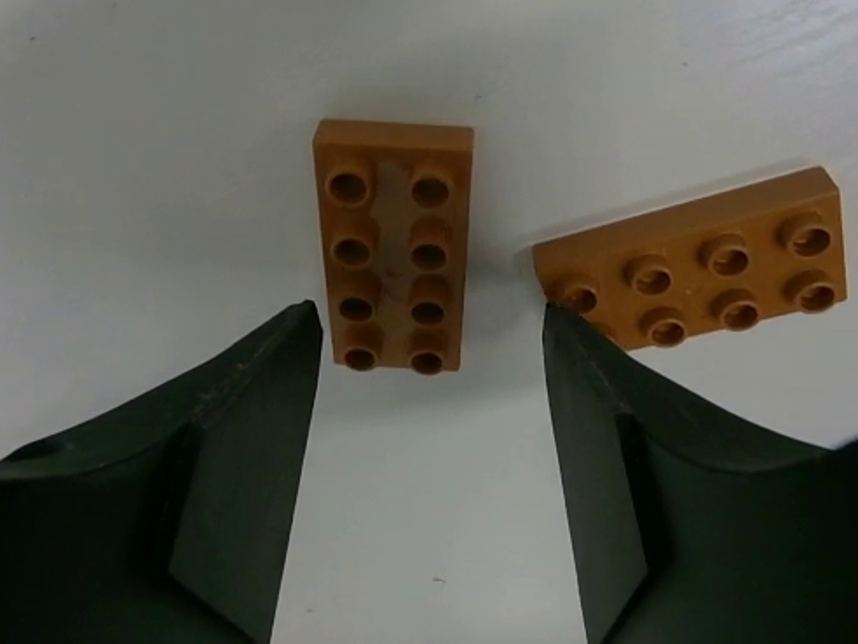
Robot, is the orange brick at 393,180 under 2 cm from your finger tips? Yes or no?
no
